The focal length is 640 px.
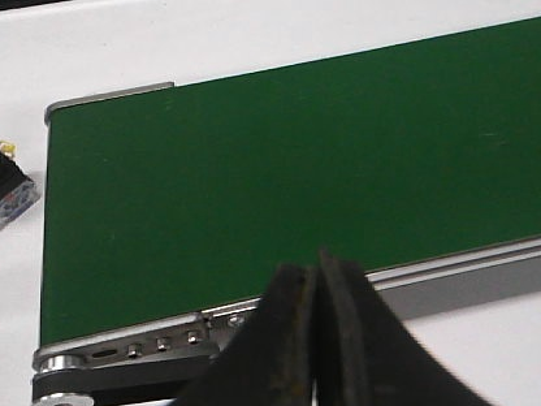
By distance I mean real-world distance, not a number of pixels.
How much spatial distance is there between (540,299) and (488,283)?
37 millimetres

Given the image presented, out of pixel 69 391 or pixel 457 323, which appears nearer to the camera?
pixel 69 391

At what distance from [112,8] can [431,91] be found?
30.1cm

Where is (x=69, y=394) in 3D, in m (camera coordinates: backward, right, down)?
(-0.300, -0.089, 0.085)

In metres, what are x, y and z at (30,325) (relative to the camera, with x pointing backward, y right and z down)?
(-0.396, -0.141, 0.072)

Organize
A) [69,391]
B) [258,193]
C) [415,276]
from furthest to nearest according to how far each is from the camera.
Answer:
[258,193]
[415,276]
[69,391]

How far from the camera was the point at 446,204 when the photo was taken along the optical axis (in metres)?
0.330

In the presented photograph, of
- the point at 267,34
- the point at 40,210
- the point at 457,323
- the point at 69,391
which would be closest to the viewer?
the point at 69,391

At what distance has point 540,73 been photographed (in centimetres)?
37.0

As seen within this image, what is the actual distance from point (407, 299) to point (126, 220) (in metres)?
0.157

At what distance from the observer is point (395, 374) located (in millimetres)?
77

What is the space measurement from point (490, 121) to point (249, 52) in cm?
21.5

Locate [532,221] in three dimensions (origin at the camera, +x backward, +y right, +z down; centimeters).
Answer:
(-31.9, 13.3, 1.0)

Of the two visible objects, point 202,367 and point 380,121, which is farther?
point 380,121

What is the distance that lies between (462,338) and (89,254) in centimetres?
21.0

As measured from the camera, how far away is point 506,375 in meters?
0.350

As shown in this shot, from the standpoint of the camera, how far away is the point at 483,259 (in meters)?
0.321

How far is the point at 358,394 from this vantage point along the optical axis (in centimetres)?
7.5

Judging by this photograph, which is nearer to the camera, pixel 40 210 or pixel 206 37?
pixel 40 210

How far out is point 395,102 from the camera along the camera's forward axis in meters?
0.370

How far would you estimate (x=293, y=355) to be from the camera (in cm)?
8.3

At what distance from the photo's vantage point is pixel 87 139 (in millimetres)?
377

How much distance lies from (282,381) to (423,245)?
0.254 meters
